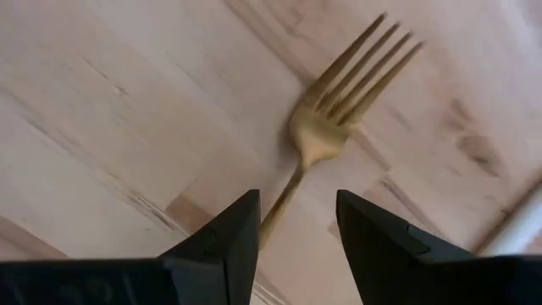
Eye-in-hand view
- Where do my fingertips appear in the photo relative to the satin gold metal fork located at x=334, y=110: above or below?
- below
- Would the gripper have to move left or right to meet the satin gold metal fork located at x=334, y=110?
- right
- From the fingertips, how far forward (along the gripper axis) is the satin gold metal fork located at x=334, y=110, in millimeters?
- 25 mm
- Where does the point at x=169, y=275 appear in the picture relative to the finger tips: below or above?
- below
